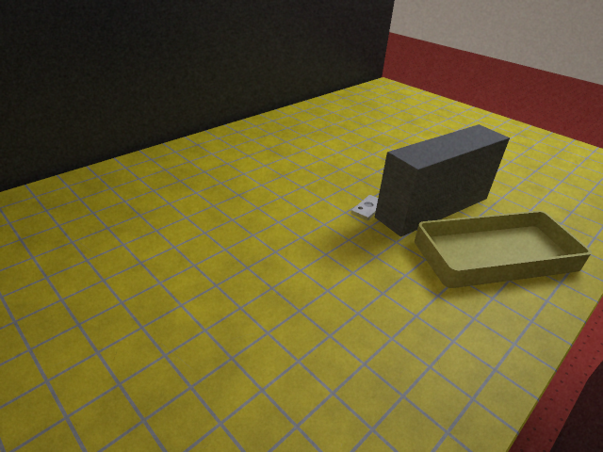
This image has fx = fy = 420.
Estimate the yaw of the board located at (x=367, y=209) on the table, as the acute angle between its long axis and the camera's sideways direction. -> 54 deg
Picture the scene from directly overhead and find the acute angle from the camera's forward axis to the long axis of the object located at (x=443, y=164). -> 53 deg
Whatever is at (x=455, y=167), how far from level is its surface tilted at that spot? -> 90 deg
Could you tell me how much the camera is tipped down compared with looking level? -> 37 deg
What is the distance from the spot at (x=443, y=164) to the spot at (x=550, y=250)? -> 25.1 centimeters
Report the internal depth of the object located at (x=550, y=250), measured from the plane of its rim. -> 3.3 centimeters
